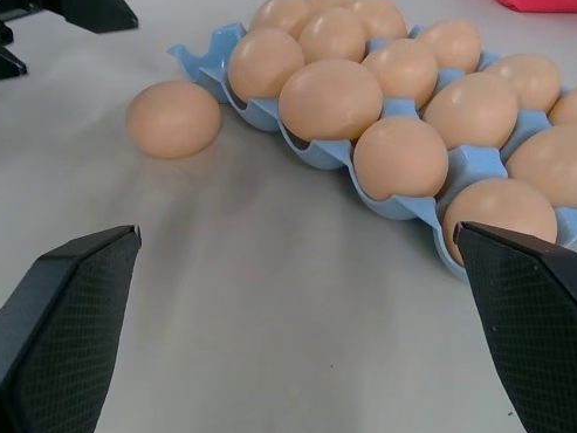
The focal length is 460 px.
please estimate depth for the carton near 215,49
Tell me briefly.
Approximately 30.4 cm.
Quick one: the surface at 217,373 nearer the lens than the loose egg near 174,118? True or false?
True.
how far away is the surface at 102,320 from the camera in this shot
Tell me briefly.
Maybe 8.1 cm.
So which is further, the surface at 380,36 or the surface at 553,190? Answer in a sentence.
The surface at 380,36 lies farther out.
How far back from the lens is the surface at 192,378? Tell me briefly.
Depth: 16.8 cm.
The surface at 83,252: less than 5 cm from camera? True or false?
False.
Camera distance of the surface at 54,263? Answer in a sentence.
That's 7.4 cm.
